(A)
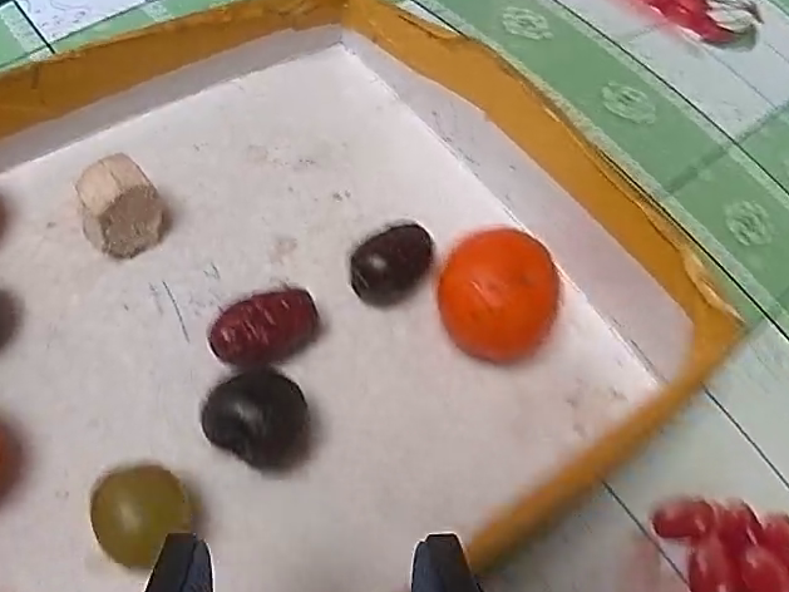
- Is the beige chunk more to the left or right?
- Left.
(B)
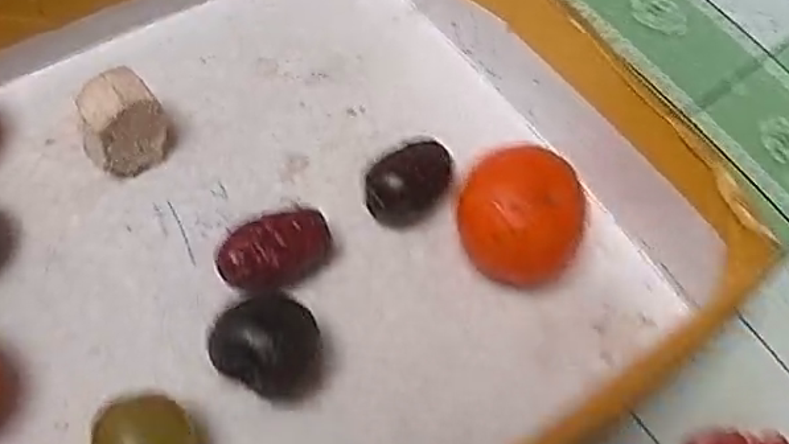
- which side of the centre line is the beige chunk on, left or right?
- Left.
